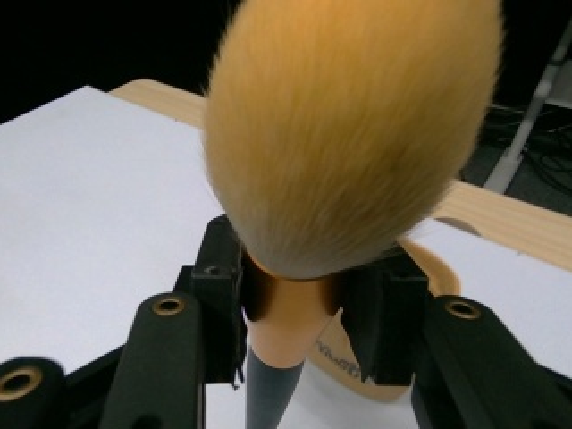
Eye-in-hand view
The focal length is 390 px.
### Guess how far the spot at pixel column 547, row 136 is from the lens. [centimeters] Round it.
approx. 165 cm

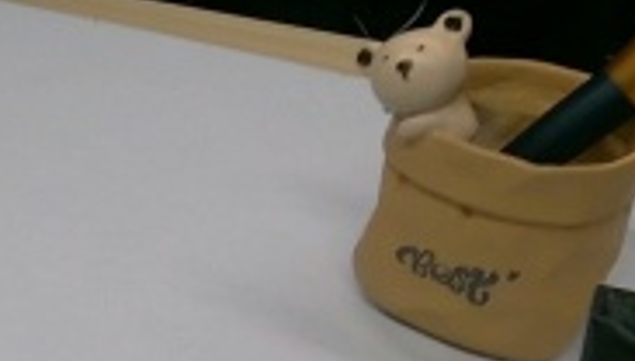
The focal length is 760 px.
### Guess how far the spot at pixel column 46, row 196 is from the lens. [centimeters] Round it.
approx. 34 cm

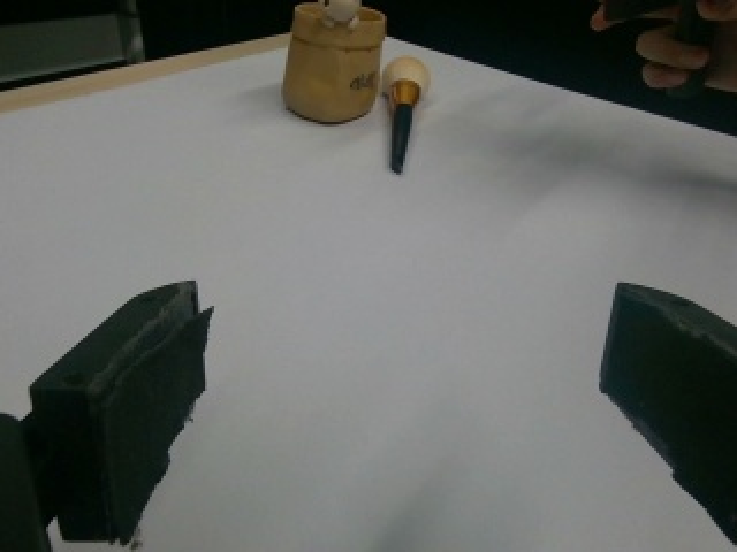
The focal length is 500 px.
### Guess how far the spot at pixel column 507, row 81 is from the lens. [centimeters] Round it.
approx. 56 cm

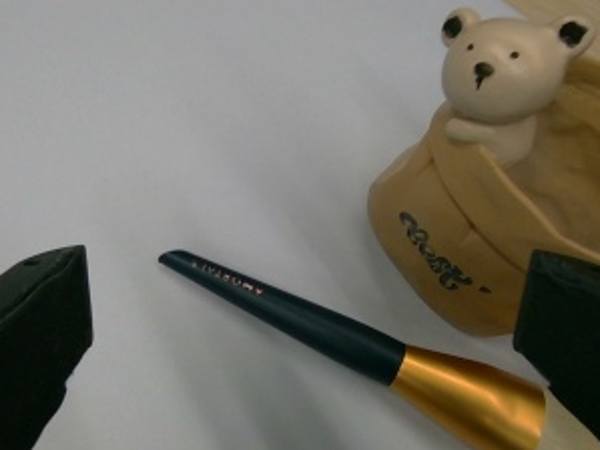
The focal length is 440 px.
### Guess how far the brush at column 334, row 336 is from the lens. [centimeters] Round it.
approx. 16 cm

